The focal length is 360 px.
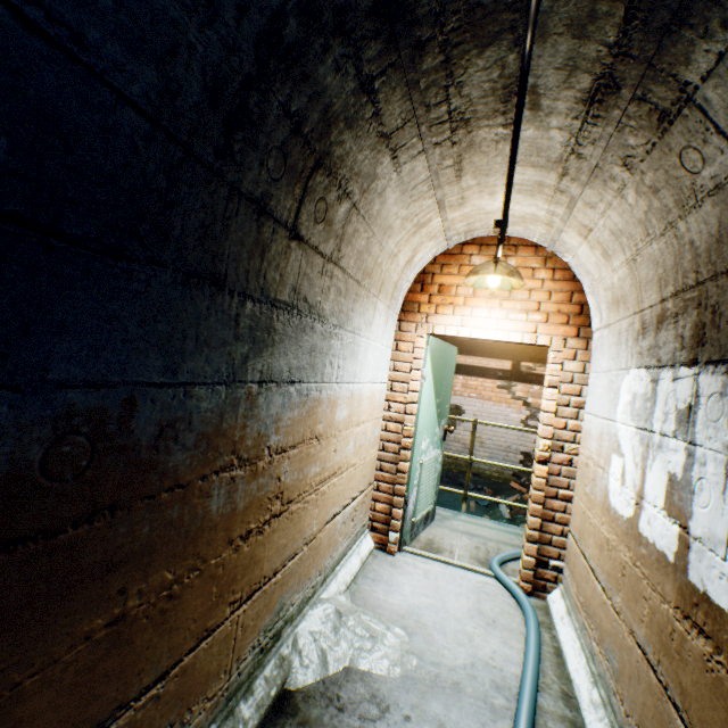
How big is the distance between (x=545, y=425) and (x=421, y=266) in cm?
179

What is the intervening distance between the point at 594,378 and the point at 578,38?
2.26m

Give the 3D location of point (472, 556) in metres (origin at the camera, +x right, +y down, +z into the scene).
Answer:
(1.09, 1.93, 3.64)

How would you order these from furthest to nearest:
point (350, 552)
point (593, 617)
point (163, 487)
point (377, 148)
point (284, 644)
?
point (350, 552)
point (593, 617)
point (284, 644)
point (377, 148)
point (163, 487)

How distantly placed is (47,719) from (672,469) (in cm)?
225

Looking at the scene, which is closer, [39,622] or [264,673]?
[39,622]

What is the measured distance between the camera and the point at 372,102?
1.55m

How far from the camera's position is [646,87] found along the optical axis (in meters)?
1.38

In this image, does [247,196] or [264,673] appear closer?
[247,196]

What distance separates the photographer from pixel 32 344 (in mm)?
742

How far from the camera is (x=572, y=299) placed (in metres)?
3.09

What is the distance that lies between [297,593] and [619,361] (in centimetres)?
250

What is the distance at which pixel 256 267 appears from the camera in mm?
1396

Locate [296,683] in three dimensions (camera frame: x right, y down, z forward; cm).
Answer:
(-36, 170, 194)

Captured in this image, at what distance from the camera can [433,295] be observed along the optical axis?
346 cm

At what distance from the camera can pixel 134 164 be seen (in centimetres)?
89

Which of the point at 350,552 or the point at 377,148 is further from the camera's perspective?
the point at 350,552

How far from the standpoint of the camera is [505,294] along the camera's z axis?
3262 millimetres

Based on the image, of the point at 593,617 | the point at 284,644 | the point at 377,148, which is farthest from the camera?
the point at 593,617

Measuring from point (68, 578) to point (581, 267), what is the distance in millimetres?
3432

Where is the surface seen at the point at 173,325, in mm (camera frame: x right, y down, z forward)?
(-558, -112, 1066)

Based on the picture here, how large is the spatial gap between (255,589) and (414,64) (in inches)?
93.5

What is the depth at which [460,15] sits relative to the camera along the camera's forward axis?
1.33m
